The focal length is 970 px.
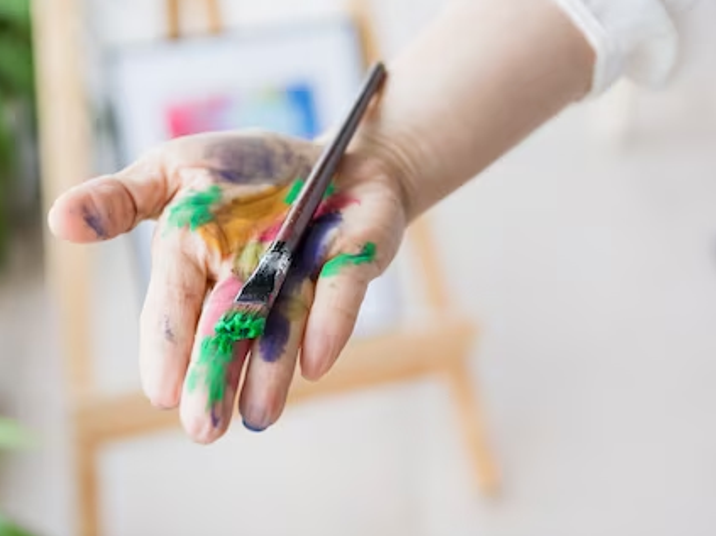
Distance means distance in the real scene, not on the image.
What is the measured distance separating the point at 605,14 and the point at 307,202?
0.20 m

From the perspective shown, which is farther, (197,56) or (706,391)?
(706,391)

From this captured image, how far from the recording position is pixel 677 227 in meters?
1.62

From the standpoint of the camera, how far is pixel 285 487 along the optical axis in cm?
139

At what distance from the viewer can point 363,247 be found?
0.52 meters

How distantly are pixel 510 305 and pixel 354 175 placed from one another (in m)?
1.02

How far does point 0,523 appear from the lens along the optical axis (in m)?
1.09

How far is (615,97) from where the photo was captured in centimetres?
162

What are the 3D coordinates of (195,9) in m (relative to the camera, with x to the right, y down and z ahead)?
(-0.22, -0.34, 1.27)

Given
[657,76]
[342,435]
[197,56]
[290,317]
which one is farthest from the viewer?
[342,435]

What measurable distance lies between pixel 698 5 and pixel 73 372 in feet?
2.74

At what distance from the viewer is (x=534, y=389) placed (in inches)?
58.2

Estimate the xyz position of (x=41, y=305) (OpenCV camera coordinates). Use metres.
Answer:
(-0.53, 0.06, 1.61)

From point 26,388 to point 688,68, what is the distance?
1.20 metres

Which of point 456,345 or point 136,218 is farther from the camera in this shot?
point 456,345

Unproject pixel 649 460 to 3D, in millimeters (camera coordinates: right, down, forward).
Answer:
(412, 273, 1388)

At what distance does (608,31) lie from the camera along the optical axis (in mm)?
564

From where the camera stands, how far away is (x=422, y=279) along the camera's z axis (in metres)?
1.28

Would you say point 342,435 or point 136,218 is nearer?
point 136,218

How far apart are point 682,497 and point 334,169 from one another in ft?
3.21

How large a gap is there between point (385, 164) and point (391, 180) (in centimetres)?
1

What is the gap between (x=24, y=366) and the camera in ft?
5.06

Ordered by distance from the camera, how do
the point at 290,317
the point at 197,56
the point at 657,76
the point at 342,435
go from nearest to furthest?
the point at 290,317 < the point at 657,76 < the point at 197,56 < the point at 342,435
